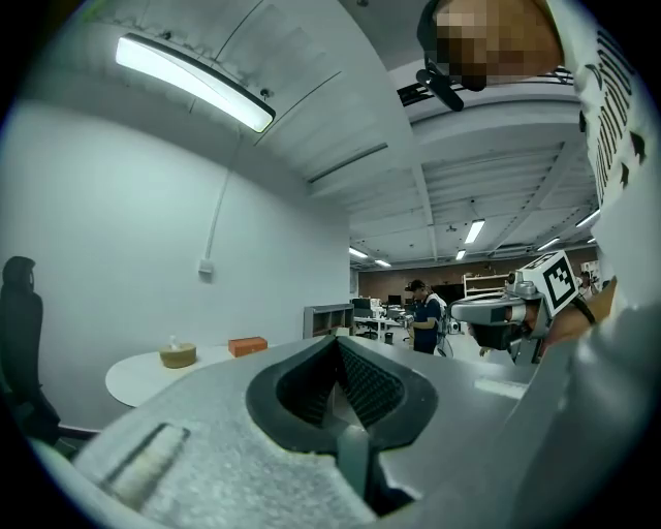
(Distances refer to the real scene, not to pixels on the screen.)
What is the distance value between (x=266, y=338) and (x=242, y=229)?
3.188ft

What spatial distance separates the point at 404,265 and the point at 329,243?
4.03 metres

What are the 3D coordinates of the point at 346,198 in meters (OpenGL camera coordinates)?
(0.227, 0.950, -2.254)

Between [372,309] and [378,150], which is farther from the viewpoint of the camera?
[372,309]

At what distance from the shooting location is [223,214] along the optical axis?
1.05 m

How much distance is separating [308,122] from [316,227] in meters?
1.16

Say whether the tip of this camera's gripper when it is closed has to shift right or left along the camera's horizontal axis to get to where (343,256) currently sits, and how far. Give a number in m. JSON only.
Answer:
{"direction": "right", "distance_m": 0.176}

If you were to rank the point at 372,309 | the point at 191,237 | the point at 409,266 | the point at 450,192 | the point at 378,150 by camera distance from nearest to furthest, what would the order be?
the point at 191,237 < the point at 378,150 < the point at 450,192 < the point at 372,309 < the point at 409,266

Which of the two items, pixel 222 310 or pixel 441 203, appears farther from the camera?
pixel 441 203

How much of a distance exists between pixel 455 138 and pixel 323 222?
5.573ft

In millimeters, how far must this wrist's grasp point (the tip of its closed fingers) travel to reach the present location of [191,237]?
1251

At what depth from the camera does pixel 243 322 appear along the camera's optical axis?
1110mm

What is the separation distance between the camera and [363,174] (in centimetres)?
146.1

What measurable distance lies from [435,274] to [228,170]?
5.95m

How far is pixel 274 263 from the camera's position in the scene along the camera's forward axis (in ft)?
4.62

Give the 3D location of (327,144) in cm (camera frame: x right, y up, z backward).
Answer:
(-3.4, 114.0, -130.1)

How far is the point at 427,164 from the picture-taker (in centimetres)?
144.4

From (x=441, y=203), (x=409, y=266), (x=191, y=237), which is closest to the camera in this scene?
(x=191, y=237)

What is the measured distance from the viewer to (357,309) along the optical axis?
426.6 cm

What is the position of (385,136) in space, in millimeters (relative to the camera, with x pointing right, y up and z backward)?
(420, 968, -982)

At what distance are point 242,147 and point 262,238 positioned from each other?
0.91 meters

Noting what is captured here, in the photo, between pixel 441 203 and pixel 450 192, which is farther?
pixel 441 203

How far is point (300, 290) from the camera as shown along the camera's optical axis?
163.4 cm

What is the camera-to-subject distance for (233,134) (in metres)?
1.07

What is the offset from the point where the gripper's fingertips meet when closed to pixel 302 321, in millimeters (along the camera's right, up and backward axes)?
(-327, -603, -1503)

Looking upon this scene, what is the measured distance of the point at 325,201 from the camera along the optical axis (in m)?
2.15

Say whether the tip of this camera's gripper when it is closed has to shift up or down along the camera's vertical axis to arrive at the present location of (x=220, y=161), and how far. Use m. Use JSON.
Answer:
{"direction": "up", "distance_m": 0.890}
